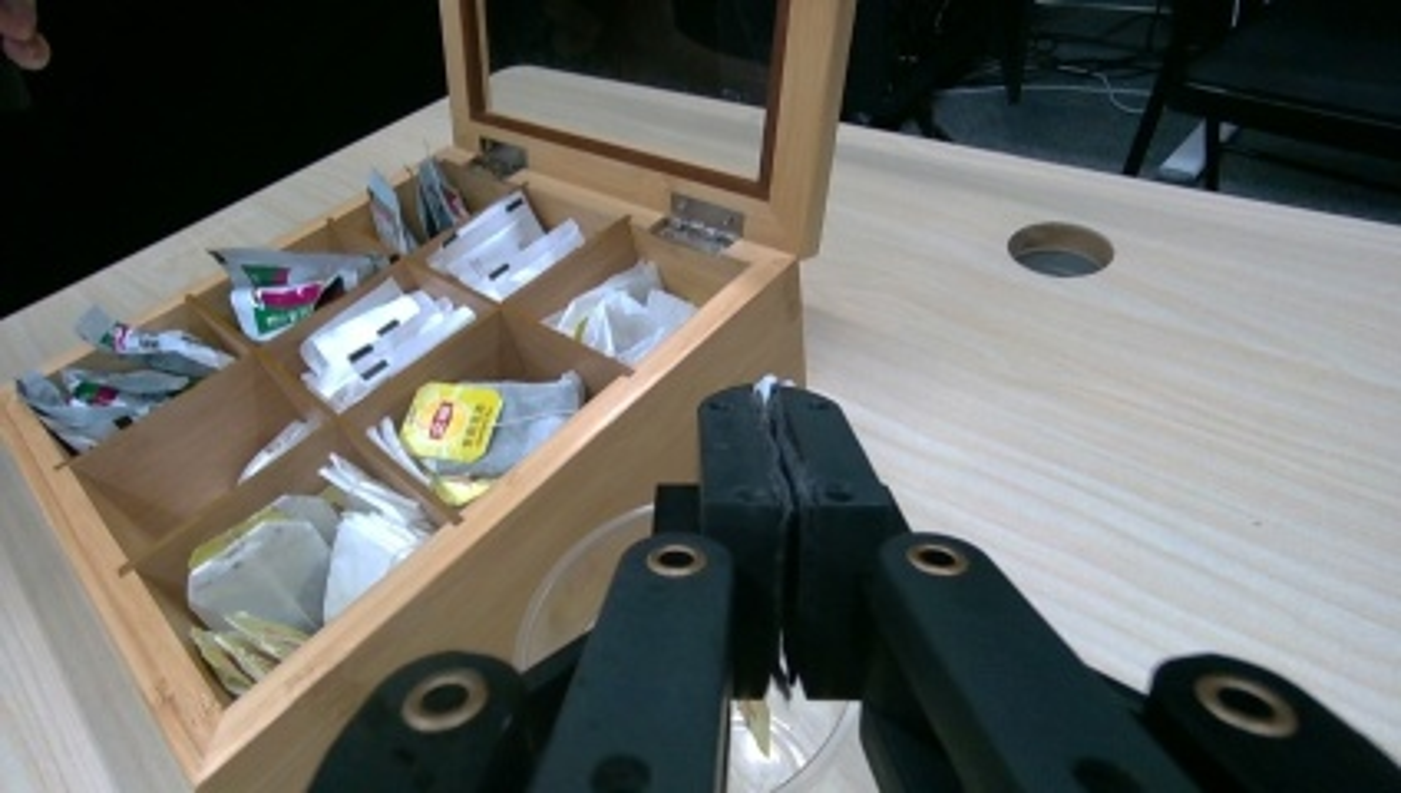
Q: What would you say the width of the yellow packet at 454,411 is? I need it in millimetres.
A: 31 mm.
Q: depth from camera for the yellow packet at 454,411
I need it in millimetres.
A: 248 mm.
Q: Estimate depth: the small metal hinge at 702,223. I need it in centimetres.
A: 29.2 cm.
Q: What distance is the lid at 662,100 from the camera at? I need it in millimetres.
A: 300 mm.
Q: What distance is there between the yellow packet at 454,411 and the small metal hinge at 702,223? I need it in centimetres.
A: 12.2 cm.
